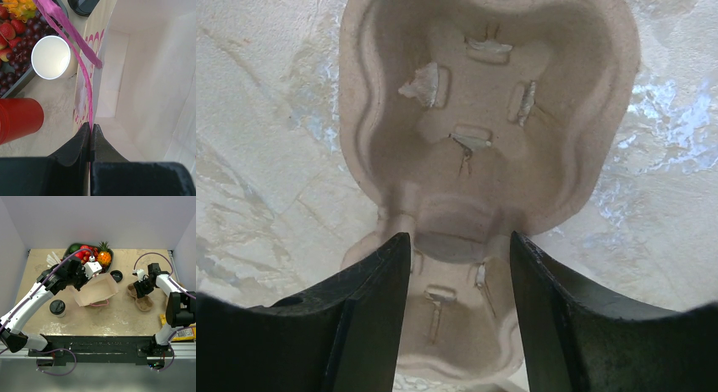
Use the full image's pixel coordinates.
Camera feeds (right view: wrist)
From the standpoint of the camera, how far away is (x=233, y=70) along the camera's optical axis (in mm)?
172

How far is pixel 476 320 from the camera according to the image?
216 millimetres

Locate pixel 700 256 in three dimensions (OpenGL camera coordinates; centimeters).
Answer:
(14.2, -3.5, -18.9)

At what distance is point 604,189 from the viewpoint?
17.8cm

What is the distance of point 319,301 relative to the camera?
7.2 cm

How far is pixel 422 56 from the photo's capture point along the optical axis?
150 mm

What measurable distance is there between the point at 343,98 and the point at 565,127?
0.085m

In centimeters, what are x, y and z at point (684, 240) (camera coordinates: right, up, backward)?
(13.0, -2.6, -18.6)

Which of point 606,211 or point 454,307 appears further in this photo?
point 454,307

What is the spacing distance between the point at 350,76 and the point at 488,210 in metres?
0.076

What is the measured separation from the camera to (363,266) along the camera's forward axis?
101 mm

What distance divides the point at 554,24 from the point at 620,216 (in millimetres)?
113

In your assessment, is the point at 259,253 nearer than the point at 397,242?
No

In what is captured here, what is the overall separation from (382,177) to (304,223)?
0.315 ft

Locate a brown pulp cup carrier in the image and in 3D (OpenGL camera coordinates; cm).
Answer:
[481,101], at (1.2, 4.7, -16.5)

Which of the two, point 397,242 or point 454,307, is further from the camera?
point 454,307

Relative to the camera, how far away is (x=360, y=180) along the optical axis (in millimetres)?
143

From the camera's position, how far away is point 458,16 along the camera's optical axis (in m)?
0.131
